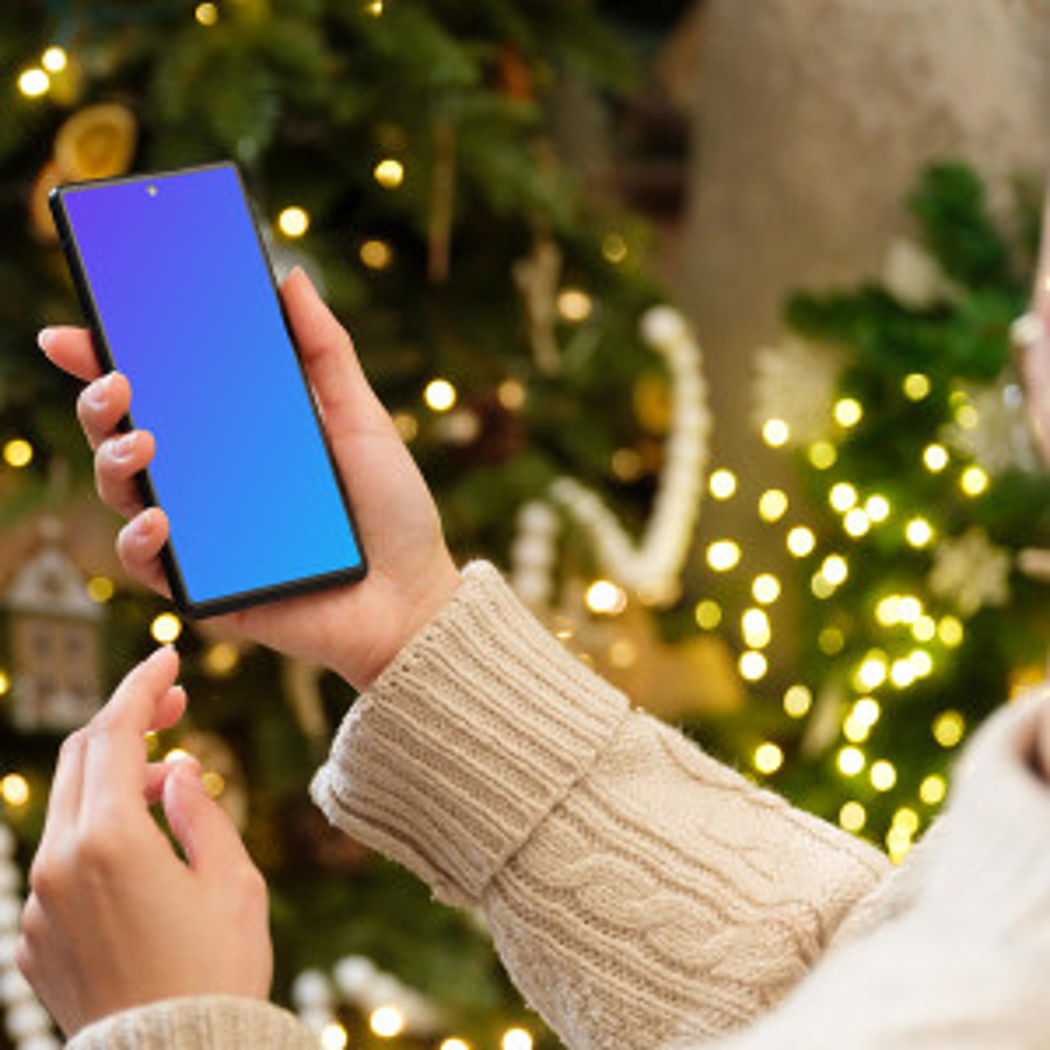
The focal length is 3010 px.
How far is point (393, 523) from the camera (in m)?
1.090
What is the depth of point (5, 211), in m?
1.575
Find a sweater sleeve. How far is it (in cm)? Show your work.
Position in the image: (586, 831)
Endpoints: (376, 684), (796, 978)
Size in pixels = √((796 - 376)² + (978 - 684)²) = 513 px
Physical size ≈ 17.5 cm
Distance = focal length · physical size / size in pixels = 3010 · 17.5 / 513 = 102.7 cm
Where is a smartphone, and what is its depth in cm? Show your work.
Position in the image: (211, 386)
Endpoints: (134, 176), (285, 596)
Size in pixels = √((285 - 134)² + (596 - 176)²) = 446 px
Physical size ≈ 16.2 cm
Distance = focal length · physical size / size in pixels = 3010 · 16.2 / 446 = 109.3 cm
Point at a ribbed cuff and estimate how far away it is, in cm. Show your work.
Position in the image: (467, 740)
Endpoints: (383, 852), (547, 635)
Size in pixels = √((547 - 383)² + (852 - 635)²) = 272 px
Physical size ≈ 9.3 cm
Distance = focal length · physical size / size in pixels = 3010 · 9.3 / 272 = 102.9 cm
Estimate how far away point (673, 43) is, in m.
1.957
